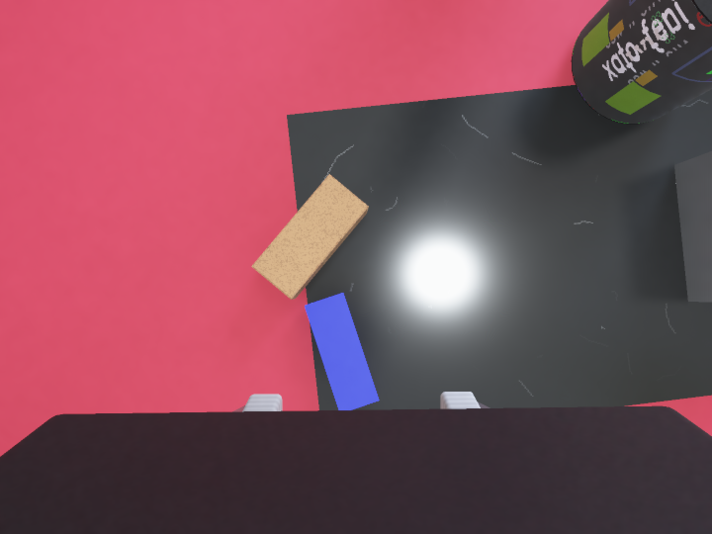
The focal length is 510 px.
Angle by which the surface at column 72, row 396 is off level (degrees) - 0 degrees
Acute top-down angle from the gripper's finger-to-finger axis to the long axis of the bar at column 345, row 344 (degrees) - 72 degrees
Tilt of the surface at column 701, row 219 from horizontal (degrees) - 90 degrees
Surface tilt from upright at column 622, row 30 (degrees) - 0 degrees
